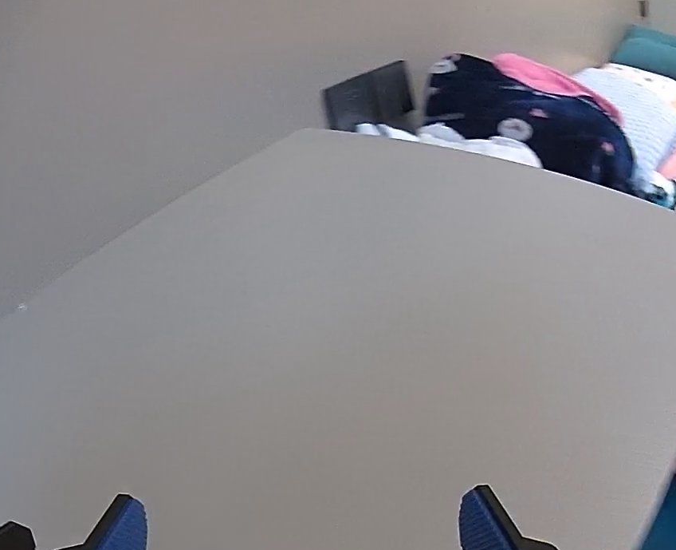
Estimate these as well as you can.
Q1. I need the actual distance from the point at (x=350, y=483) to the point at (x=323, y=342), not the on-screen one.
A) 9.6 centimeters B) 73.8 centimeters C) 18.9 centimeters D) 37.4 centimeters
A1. A

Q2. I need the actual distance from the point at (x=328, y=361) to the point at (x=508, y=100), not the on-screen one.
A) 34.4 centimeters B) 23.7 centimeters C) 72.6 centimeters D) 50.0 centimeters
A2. D

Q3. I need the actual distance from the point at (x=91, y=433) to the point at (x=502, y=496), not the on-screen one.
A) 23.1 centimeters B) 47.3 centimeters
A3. A

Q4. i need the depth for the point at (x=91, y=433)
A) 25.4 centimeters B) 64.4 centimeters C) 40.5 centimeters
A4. A

